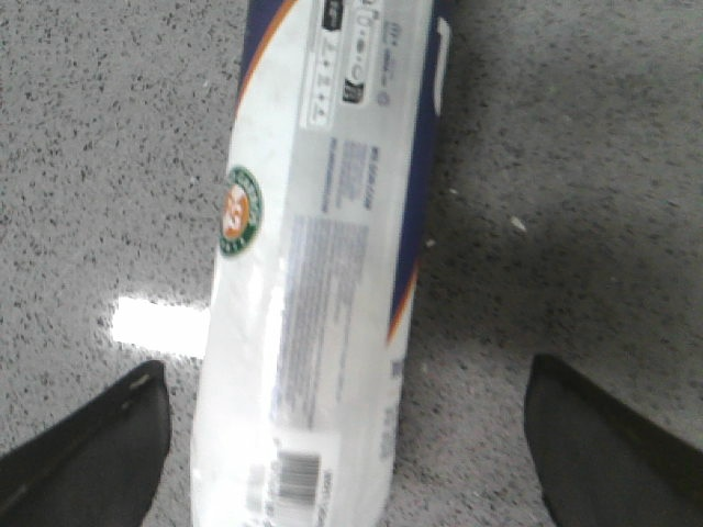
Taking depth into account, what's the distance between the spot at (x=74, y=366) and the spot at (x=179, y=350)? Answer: Approximately 51 mm.
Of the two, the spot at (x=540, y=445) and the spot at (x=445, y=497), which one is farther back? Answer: The spot at (x=445, y=497).
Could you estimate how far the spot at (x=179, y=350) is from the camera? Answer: Approximately 246 mm.
